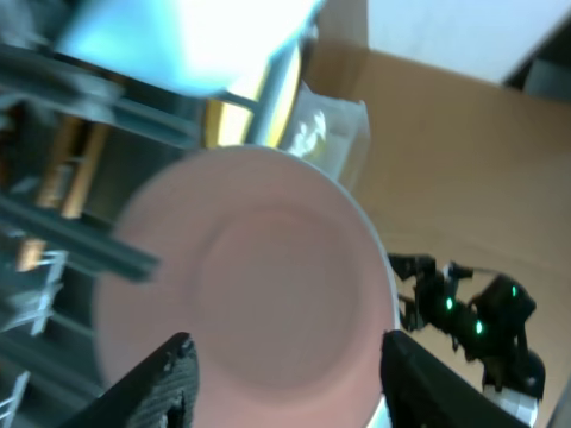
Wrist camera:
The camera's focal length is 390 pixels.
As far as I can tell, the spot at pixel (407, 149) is 105.4cm from the camera.
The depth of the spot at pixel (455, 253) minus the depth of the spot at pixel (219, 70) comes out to 88.9cm.
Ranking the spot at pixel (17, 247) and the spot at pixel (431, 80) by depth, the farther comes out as the spot at pixel (431, 80).
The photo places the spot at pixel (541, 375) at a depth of 53.3cm.
